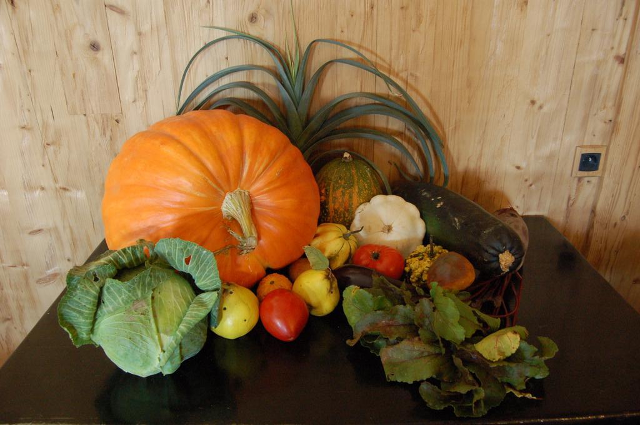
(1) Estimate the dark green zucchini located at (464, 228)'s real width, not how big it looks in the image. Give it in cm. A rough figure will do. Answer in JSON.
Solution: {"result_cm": 11}
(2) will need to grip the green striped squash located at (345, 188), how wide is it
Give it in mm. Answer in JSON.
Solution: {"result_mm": 158}
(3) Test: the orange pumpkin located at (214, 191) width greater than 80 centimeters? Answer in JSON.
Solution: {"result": false}
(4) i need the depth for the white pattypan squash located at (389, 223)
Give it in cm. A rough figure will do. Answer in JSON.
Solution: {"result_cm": 125}
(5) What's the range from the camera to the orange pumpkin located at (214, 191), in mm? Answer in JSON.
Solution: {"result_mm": 1032}
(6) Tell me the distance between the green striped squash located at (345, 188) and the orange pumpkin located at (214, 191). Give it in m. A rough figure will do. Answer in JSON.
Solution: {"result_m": 0.34}
